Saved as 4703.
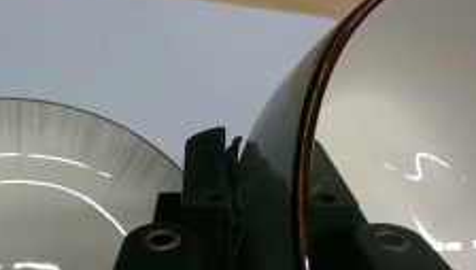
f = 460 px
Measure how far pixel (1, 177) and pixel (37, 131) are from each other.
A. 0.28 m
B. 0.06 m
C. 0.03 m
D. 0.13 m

C

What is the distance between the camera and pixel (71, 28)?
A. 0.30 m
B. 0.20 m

A

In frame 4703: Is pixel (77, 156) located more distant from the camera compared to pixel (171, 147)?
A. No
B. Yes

A

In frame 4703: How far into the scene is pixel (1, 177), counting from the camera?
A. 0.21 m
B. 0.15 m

A

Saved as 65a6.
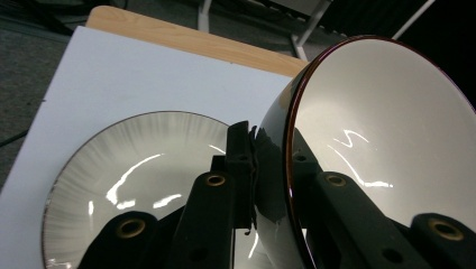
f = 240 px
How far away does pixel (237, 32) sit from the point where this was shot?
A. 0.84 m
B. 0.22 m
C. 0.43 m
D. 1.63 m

D

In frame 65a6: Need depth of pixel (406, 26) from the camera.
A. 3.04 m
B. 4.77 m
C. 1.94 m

C

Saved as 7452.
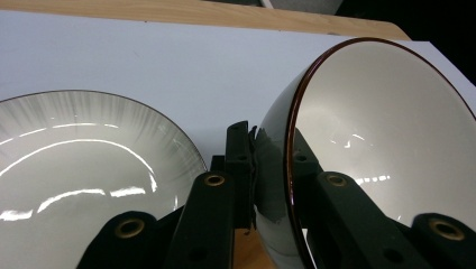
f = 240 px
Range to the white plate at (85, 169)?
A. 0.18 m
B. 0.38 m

A

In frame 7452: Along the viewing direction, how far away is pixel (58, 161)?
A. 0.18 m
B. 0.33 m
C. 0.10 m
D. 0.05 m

A

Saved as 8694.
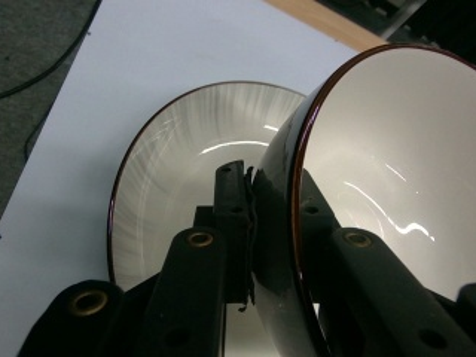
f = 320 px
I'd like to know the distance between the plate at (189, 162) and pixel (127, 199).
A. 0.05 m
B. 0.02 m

A

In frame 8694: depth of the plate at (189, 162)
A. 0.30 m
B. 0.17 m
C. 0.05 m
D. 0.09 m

B

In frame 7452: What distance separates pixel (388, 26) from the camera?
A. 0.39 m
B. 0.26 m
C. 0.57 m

C

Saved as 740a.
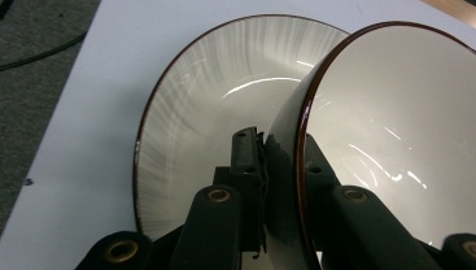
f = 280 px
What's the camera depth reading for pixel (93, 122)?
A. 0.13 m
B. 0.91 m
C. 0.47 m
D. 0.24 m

A

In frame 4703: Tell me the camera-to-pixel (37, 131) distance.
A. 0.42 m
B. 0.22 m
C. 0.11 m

B

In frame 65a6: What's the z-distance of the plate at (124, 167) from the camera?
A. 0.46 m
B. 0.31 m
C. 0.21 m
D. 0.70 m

C

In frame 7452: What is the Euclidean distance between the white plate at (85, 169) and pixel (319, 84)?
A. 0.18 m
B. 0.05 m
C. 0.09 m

A

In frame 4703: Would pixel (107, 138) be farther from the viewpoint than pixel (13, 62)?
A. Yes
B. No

B

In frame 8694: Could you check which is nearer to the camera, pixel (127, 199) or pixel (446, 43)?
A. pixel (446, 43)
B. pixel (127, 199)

B

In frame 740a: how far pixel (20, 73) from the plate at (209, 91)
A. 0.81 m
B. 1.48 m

A

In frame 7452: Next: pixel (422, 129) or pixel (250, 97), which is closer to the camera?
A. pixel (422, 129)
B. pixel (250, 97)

A

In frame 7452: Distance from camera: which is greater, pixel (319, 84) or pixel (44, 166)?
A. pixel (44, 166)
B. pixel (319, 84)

A

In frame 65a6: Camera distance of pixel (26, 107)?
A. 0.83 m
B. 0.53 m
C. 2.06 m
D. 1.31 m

A

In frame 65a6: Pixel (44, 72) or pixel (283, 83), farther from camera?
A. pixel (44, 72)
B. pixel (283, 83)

A

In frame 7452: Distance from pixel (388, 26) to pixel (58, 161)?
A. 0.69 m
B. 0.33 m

A

